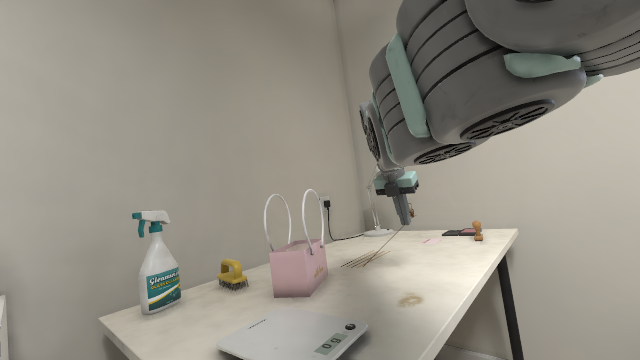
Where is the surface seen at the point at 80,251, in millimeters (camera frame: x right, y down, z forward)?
(-675, 201, 772)

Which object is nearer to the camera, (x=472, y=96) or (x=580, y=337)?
(x=472, y=96)

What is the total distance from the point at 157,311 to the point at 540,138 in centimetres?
157.8

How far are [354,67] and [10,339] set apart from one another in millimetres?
1918

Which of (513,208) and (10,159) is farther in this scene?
(513,208)

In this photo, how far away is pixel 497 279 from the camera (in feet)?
4.397

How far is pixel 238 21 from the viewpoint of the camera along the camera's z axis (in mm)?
1301

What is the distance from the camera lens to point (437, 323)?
1.559ft

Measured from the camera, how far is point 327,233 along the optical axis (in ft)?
5.087

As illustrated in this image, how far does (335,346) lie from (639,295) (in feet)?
4.441

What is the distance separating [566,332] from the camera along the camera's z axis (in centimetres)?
117.8

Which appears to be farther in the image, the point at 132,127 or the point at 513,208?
the point at 513,208

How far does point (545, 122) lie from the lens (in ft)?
3.941

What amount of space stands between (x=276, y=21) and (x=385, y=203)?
1225mm

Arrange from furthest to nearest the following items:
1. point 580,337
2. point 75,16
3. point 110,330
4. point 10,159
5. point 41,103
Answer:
point 580,337
point 75,16
point 41,103
point 10,159
point 110,330

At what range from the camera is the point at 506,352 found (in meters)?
1.325

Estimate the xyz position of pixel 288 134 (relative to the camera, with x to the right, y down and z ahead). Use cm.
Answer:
(-16.5, -23.8, 143.6)

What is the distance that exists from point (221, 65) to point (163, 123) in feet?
1.274

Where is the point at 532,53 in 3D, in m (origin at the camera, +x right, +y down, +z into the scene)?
(0.111, -0.066, 0.143)

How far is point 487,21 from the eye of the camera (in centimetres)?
14.1

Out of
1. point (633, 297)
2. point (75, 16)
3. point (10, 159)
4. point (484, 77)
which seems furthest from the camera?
point (633, 297)

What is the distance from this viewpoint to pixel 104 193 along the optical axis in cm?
83.1

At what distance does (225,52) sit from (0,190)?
886 millimetres
